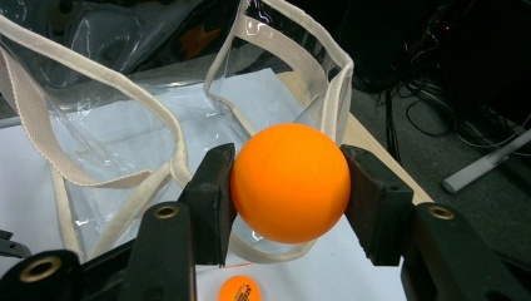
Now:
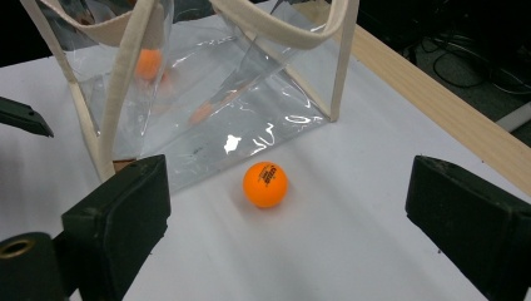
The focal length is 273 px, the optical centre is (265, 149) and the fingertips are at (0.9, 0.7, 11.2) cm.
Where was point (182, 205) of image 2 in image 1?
out of view
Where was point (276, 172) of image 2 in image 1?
[250, 293]
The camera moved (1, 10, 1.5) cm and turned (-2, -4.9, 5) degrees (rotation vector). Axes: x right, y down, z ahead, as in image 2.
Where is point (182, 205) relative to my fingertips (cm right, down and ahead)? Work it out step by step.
Same point in image 1: out of view, so can't triangulate
Depth ≈ 25.0 cm
Right of the camera = (x - centre x) * depth / focal length = (182 - 265) * 25.0 / 273 = -7.6 cm
Down from the camera = (y - centre y) * depth / focal length = (205 - 149) * 25.0 / 273 = 5.1 cm
Offset = (right, down, depth) - fingertips = (-7.6, 5.1, 25.0) - (0.9, 0.7, 11.2) = (-8.5, 4.4, 13.8) cm
Between the fingers? no
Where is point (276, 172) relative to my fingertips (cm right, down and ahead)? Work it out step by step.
Same point in image 1: (250, 293)
Lens distortion: small
Corrected for the turn = (250, 293) rotated by (2, 4.9, -5) degrees = (285, 281)
Disparity in y = 281 - 172 = 109 px
Pixels from centre = 281 - 149 = 132 px
Depth = (focal length * move down - pixels from centre * move ahead) / disparity = (273 * 10 - 132 * 1.5) / 109 = (2730 - 198) / 109 = 2532 / 109 = 23.2 cm
Right of the camera = (x - centre x) * depth / focal length = (276 - 265) * 23.2 / 273 = 0.9 cm
Down from the camera = (y - centre y) * depth / focal length = (172 - 149) * 23.2 / 273 = 2.0 cm
Offset = (right, down, depth) - fingertips = (0.9, 2.0, 23.2) - (0.9, 0.7, 11.2) = (0.0, 1.3, 12.0) cm
Between the fingers? no
